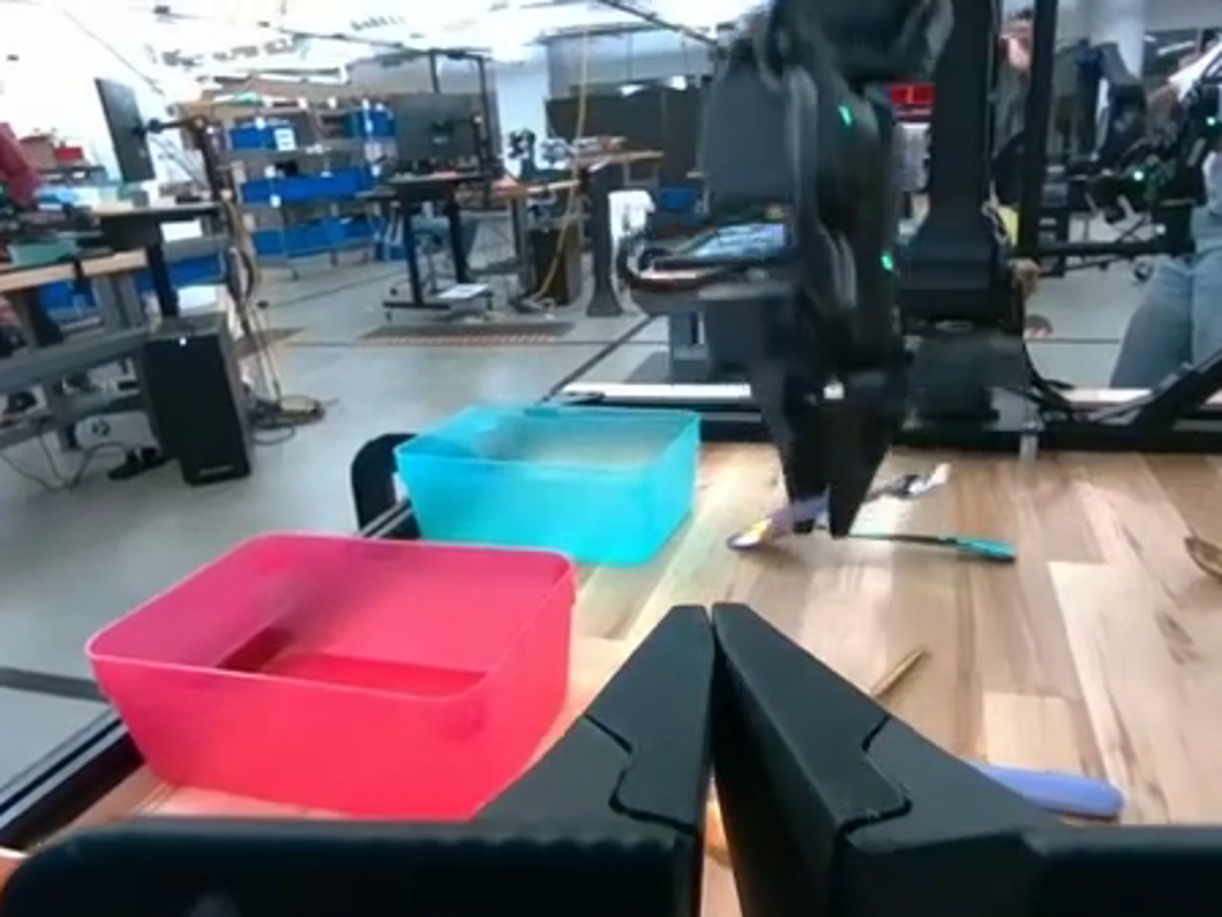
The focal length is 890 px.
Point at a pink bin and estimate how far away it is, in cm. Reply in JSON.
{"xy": [312, 708], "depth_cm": 34.7}
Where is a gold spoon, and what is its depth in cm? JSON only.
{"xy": [1220, 566], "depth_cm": 49.1}
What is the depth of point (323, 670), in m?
0.465
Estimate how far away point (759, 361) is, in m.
0.432
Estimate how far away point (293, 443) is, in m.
3.726
